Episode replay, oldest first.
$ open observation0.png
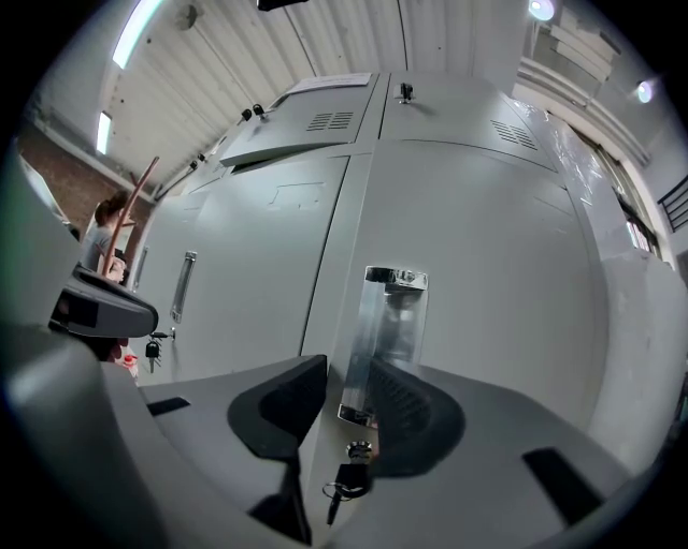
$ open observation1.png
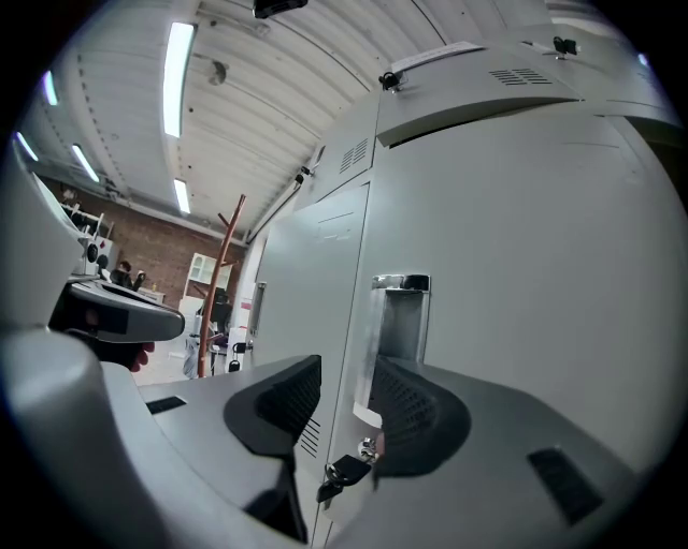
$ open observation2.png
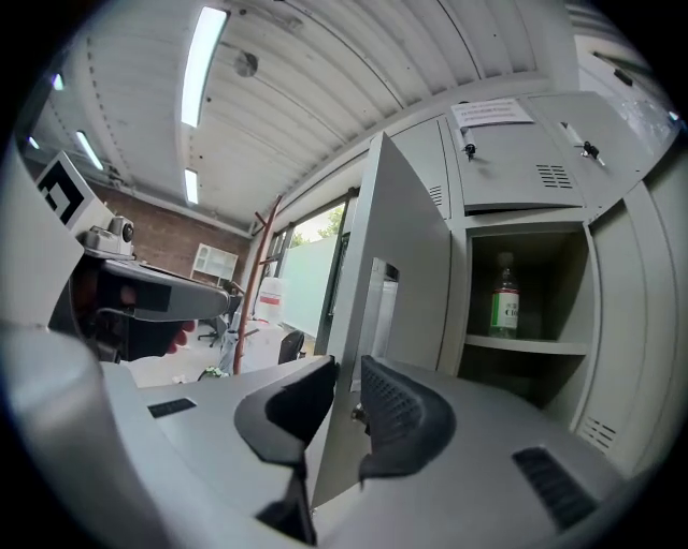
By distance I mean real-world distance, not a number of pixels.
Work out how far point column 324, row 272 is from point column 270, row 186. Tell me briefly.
About 77.6 inches, straight-line.
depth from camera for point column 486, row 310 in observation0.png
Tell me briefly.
Depth: 3.8 inches.
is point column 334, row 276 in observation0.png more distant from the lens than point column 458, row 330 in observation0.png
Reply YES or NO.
YES.
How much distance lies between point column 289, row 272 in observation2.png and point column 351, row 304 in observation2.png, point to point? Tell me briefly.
Approximately 115.0 inches.
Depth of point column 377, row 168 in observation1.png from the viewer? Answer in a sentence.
The depth is 7.7 inches.
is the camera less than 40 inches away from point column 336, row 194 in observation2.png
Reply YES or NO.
NO.
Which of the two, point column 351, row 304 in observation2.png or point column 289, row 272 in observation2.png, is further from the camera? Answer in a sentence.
Point column 289, row 272 in observation2.png lies farther out.
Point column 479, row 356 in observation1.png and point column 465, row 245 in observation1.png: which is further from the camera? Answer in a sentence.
I think point column 465, row 245 in observation1.png.
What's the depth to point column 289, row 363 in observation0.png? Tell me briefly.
About 3.3 inches from the camera.
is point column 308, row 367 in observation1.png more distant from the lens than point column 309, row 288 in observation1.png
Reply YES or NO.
NO.
